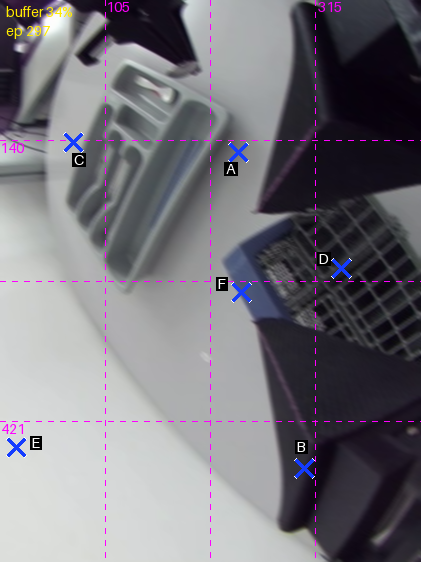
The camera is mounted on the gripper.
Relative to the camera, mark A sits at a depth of 352 millimeters.
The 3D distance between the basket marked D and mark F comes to 99 millimeters.
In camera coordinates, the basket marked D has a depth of 202 millimeters.
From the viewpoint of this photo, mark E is 412 millimeters away.
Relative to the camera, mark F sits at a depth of 154 millimeters.
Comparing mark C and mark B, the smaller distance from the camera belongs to mark B.
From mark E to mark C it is 755 millimeters.
